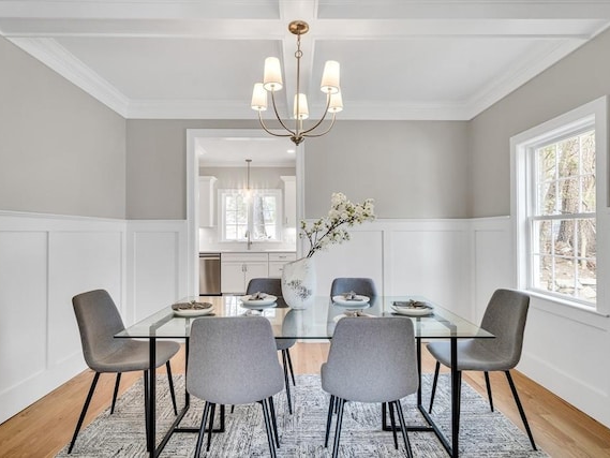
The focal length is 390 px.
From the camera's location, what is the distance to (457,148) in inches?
168

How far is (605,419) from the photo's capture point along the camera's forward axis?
2.37 meters

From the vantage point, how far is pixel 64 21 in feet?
7.49

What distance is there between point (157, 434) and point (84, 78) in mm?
2873

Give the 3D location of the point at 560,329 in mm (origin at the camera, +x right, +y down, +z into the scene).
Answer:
(1871, 739, 2836)

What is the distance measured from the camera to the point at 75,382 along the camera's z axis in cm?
310

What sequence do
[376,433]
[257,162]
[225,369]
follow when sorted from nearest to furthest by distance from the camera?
[225,369] → [376,433] → [257,162]

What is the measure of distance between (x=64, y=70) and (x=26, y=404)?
2.49 metres

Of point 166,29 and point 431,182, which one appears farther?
point 431,182

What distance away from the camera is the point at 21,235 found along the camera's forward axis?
102 inches

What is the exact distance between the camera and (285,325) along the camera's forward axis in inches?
82.9

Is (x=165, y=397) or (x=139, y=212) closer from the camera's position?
(x=165, y=397)

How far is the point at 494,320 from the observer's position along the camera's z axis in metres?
2.43

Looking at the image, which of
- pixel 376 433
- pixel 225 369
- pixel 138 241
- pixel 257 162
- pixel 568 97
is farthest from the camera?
pixel 257 162

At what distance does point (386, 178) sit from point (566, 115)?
1.81 metres

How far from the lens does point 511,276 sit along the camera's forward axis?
3.44 meters

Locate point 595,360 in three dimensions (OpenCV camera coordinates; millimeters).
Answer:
(1863, 845, 2480)

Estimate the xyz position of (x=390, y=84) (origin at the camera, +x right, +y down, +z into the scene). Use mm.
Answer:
(805, -1359, 3622)

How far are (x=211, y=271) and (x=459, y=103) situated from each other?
15.9 ft

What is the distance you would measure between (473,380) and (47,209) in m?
3.56

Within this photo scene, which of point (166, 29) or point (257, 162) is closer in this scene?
point (166, 29)

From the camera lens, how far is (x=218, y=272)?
22.7 feet

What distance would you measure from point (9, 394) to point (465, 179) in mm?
4406
